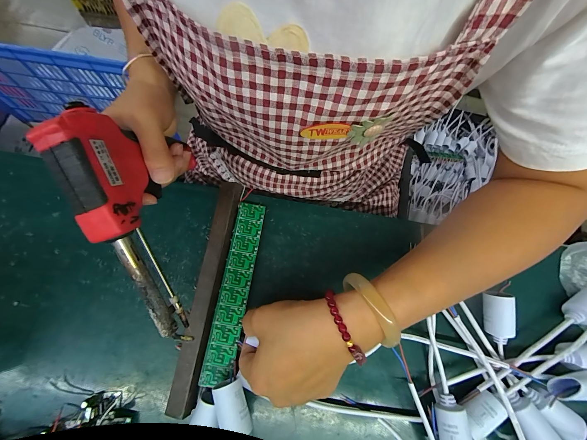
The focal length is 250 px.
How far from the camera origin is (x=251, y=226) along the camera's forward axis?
11.42 inches

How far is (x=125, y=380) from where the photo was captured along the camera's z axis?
0.251m

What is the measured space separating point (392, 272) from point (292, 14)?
191mm

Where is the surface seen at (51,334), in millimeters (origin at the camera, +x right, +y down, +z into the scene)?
(-243, 115, 254)

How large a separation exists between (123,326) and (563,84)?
0.416 meters

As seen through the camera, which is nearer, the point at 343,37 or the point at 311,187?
the point at 343,37

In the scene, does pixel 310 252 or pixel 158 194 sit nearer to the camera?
pixel 158 194

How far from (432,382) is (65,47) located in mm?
1536

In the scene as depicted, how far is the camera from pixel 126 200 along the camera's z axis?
182mm

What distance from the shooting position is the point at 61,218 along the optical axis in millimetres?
290

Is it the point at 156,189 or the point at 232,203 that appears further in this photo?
the point at 232,203

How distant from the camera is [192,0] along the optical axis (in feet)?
0.557

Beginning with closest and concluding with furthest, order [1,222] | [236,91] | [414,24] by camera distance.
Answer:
[414,24]
[236,91]
[1,222]

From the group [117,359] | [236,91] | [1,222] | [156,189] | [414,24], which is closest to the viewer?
[414,24]

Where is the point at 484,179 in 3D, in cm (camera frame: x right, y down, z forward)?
(56.9, -12.2, 75.3)

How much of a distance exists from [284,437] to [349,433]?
6.4cm

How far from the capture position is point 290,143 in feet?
0.735

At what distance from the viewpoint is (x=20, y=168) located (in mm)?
302

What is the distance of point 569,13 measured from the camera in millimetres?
137

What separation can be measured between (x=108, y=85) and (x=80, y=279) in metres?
0.821

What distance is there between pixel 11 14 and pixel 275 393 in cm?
211.4

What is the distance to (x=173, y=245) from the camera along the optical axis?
28.9cm

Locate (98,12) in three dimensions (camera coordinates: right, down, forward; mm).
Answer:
(-986, -1049, 1276)
